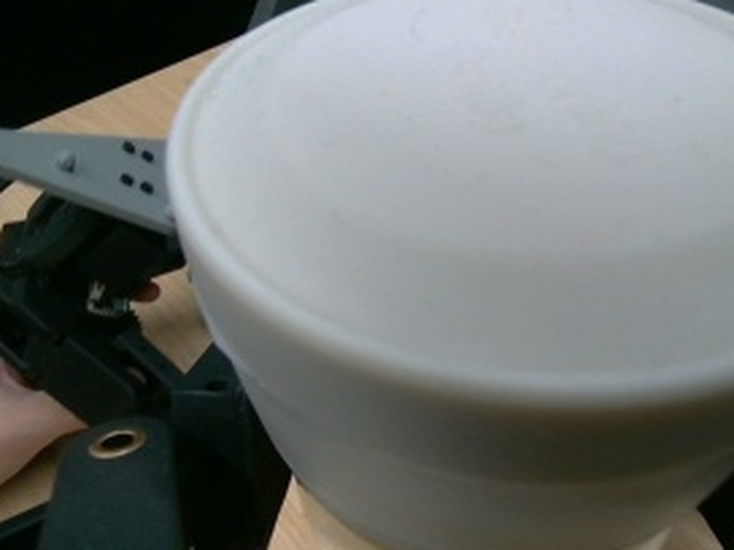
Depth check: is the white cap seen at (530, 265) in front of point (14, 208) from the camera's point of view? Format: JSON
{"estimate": true}
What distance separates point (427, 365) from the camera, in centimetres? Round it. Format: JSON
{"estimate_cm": 4}
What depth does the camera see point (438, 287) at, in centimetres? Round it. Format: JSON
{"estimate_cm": 4}
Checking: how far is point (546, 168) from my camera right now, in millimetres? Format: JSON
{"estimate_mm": 51}
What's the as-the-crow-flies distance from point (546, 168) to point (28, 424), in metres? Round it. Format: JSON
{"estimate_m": 0.22}
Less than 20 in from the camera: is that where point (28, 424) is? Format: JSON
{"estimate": true}
